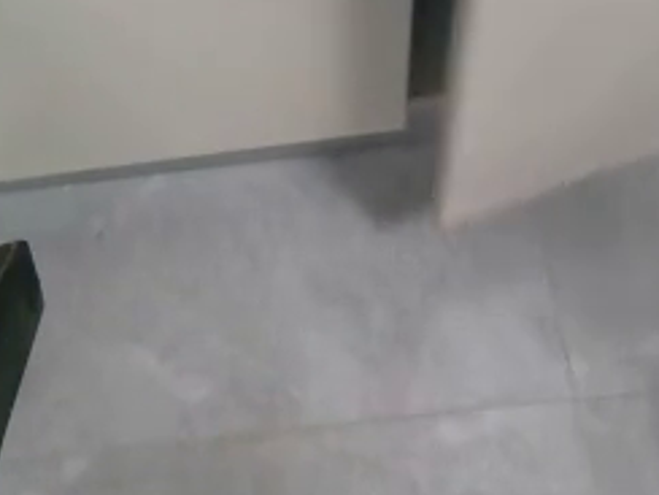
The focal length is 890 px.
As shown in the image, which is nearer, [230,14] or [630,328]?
[230,14]

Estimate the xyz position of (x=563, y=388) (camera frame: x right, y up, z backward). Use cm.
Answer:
(20.8, -12.6, -77.1)

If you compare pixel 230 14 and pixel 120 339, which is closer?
pixel 230 14

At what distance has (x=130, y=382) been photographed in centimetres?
77.9

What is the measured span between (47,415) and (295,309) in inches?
9.64

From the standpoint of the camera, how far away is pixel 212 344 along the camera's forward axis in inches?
31.07

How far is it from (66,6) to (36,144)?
15.6 centimetres

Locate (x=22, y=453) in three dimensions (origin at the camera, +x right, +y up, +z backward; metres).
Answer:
(-0.276, -0.185, -0.764)

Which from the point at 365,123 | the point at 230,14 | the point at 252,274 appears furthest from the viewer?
the point at 252,274

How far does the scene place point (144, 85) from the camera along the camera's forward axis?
63.1 cm

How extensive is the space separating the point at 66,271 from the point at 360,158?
0.985ft

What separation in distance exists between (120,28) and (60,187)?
12.19 inches

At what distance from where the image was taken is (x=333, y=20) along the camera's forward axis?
1.964 feet

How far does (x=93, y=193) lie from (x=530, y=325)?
432 mm

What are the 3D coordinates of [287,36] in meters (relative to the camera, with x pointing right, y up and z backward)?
(-0.029, 0.143, -0.606)

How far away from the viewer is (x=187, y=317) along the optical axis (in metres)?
0.798

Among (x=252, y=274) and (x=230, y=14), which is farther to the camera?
(x=252, y=274)

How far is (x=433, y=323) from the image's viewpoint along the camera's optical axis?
31.17 inches

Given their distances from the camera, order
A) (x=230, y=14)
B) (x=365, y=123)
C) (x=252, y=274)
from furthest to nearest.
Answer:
(x=252, y=274), (x=365, y=123), (x=230, y=14)

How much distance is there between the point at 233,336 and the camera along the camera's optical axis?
791 millimetres

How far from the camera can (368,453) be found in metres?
0.756

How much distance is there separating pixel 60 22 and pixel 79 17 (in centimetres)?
1.3

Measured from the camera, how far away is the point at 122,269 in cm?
81.5
